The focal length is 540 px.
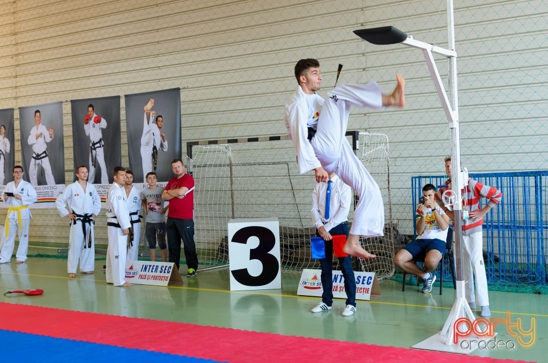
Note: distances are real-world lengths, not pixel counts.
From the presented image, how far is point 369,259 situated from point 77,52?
9048 millimetres

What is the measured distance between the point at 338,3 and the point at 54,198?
7500mm

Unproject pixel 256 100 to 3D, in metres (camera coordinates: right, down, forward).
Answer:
(-0.35, -1.58, 10.67)

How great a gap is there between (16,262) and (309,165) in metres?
9.33

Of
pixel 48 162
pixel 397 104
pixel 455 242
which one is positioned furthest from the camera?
pixel 48 162

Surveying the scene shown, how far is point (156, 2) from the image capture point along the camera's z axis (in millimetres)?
11953

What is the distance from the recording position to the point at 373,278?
6.91 metres

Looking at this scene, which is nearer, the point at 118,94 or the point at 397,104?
the point at 397,104

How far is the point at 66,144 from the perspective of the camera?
13.8m

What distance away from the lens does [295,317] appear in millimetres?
6109

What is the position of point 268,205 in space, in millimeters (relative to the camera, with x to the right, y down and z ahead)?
(-106, 475, 10656)

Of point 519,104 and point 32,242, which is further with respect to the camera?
point 32,242

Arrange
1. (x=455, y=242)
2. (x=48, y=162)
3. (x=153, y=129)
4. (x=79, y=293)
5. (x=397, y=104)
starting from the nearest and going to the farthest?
(x=397, y=104) → (x=455, y=242) → (x=79, y=293) → (x=153, y=129) → (x=48, y=162)

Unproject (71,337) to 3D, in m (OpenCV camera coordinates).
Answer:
(-2.01, 1.55, 5.41)

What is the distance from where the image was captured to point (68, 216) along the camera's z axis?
9594 mm

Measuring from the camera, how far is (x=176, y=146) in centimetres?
991

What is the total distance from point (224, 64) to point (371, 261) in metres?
5.02

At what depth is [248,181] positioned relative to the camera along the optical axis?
1091 centimetres

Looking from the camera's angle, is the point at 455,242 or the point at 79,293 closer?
the point at 455,242

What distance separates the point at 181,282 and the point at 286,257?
206 centimetres

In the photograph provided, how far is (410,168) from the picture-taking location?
9055mm

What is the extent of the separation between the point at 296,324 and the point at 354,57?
5.34 metres

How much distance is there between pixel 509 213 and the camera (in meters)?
7.98
